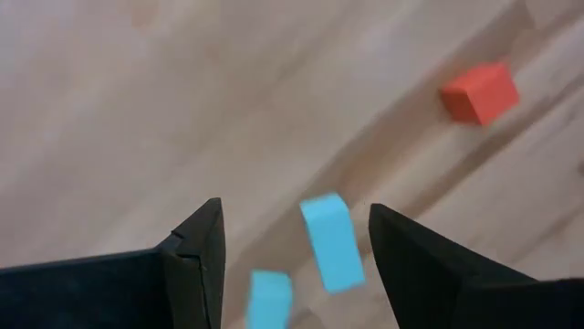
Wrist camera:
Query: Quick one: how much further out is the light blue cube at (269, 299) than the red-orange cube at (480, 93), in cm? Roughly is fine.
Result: I'd say 3 cm.
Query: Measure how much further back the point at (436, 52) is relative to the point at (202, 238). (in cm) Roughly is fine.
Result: Around 13 cm deeper.
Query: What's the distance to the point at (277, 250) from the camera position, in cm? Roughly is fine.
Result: I'd estimate 22 cm.
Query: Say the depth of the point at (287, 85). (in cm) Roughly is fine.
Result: Looks like 20 cm.
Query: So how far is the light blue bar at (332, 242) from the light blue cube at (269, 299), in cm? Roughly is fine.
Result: Around 6 cm.
